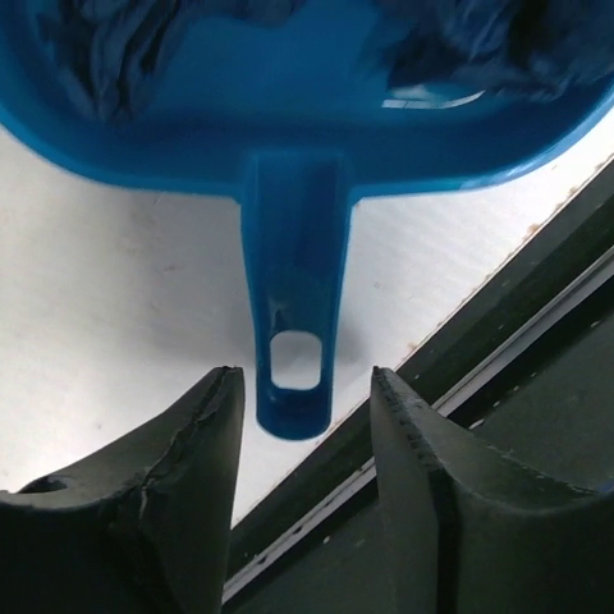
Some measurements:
How far are you from the blue dustpan located at (279, 131)? Measure from the fingertips. Answer in cm. Digits only.

7

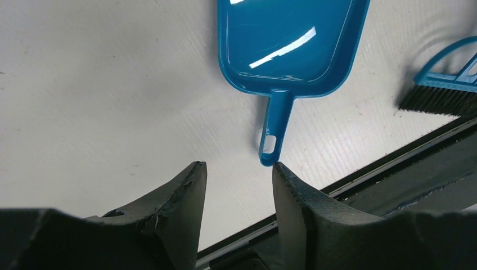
How far are you from the brush located at (442, 93)? Measure from the fingertips. Answer in cm. Digits only.

25

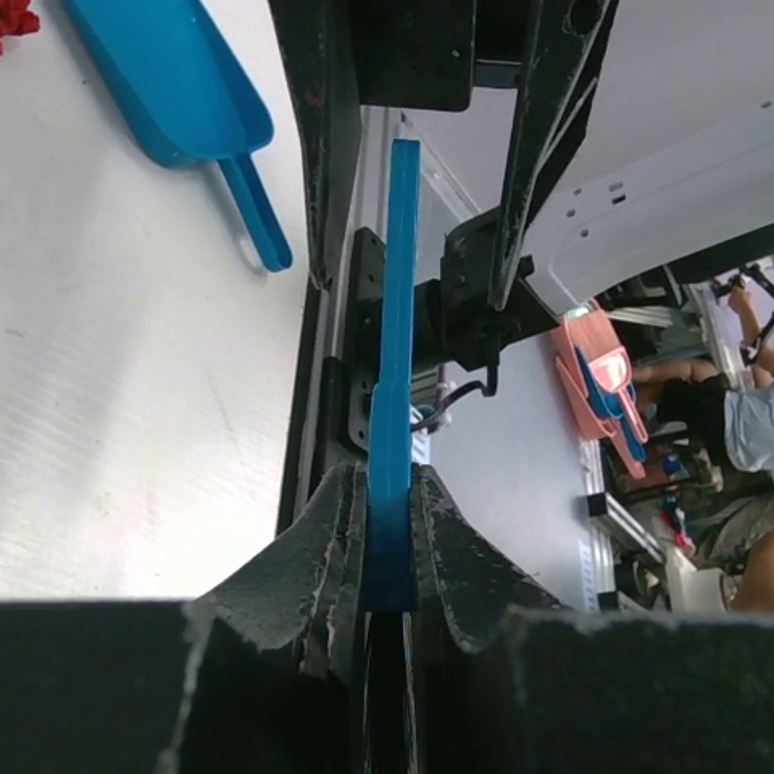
How far are you from the blue dustpan located at (191, 105)? Measure from the fingertips. Answer in cm. Digits only.

35

